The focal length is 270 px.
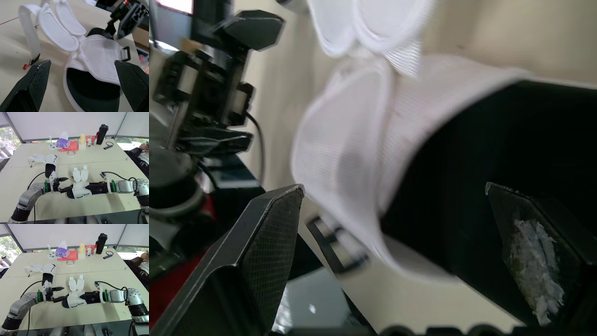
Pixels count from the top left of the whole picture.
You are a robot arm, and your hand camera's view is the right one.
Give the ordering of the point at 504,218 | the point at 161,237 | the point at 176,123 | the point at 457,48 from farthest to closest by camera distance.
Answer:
the point at 161,237 → the point at 176,123 → the point at 457,48 → the point at 504,218

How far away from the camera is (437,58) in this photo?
0.112 metres

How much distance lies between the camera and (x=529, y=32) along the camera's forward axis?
0.111m

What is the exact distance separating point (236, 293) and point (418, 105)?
78 millimetres

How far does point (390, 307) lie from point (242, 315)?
0.437ft

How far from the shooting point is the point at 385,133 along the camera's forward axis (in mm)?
103

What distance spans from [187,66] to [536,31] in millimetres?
216

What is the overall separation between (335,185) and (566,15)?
0.112 metres

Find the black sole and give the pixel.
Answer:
[484,160]

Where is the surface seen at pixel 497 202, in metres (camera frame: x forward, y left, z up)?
(0.093, -0.043, -0.011)

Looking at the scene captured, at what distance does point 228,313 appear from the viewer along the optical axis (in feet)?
0.199

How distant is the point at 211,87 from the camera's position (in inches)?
8.30

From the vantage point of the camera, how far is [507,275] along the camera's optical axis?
0.097m

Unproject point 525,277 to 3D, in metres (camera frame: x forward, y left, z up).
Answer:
(0.079, -0.045, -0.031)

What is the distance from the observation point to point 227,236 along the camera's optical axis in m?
0.066

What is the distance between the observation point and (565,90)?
0.089 m

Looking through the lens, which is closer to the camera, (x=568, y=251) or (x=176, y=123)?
(x=568, y=251)
